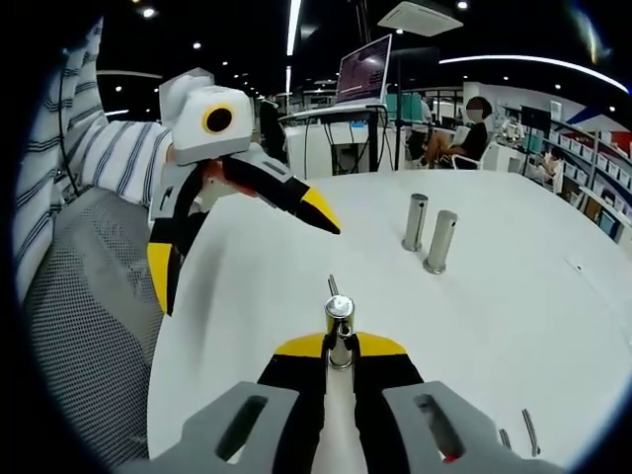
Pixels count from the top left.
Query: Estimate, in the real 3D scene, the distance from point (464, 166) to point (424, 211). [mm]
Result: 1932 mm
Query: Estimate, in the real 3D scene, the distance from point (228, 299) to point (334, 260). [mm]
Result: 118 mm
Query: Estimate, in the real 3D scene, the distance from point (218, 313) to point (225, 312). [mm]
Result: 7 mm
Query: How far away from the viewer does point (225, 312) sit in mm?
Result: 169 mm
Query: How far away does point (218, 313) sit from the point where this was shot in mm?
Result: 168 mm
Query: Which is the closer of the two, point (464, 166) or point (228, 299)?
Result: point (228, 299)
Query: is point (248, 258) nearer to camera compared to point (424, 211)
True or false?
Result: false
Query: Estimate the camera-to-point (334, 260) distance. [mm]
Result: 226 mm
